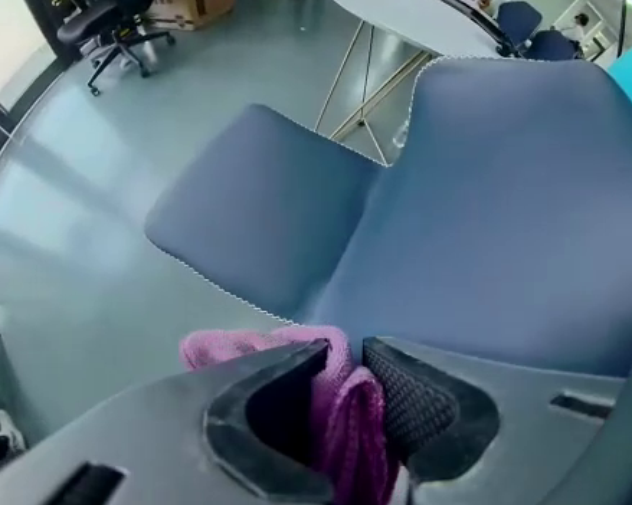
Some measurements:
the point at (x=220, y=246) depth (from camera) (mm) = 358
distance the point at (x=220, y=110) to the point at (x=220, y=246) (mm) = 883
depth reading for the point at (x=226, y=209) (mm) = 366
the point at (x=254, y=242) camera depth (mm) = 369
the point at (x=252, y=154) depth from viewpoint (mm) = 390
